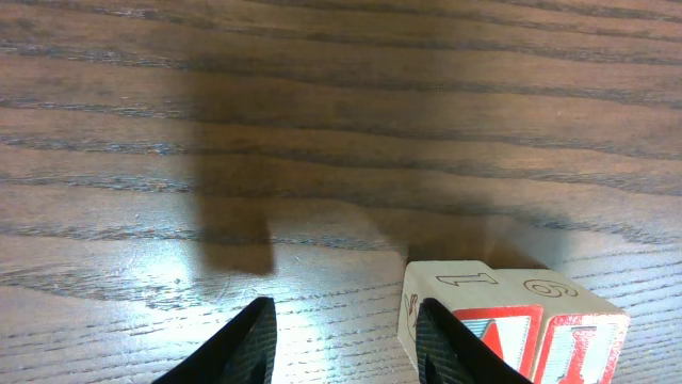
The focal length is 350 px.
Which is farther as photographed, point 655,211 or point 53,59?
point 655,211

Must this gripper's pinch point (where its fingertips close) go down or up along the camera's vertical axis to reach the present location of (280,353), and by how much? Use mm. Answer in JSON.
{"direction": "down", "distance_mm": 20}

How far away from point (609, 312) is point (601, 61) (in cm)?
8.1

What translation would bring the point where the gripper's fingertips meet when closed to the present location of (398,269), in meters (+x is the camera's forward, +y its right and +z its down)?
(0.022, 0.019, -0.008)

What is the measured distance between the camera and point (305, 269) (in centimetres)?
11.0

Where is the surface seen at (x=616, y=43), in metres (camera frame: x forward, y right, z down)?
(0.115, 0.092, -0.050)

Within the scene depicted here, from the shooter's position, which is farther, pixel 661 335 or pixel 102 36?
pixel 661 335

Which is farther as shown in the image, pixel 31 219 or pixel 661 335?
pixel 661 335

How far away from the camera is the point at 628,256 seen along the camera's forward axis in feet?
0.455

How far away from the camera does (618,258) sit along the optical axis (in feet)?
0.452

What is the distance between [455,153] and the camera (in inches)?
4.41

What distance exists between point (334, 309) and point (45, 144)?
9.4 centimetres

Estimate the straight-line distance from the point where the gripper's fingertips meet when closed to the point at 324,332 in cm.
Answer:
2.6

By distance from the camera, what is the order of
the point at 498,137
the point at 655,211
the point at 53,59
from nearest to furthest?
1. the point at 53,59
2. the point at 498,137
3. the point at 655,211

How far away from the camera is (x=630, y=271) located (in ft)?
0.462

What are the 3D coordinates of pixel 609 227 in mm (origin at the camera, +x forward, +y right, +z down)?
(133, 103, 14)

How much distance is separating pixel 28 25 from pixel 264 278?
88 mm

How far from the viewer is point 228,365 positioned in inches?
2.40

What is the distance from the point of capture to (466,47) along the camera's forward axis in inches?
4.13

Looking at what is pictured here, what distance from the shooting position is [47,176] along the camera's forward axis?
0.089m

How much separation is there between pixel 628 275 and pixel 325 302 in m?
0.126

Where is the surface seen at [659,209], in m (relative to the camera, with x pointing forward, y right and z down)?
(0.137, 0.126, 0.007)

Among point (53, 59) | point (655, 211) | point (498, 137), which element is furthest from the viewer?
point (655, 211)

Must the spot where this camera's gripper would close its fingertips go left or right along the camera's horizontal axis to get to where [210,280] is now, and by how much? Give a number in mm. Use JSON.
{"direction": "left", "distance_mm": 39}

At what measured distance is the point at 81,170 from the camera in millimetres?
91

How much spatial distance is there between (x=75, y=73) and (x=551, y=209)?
0.153 meters

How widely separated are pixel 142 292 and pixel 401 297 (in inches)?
3.22
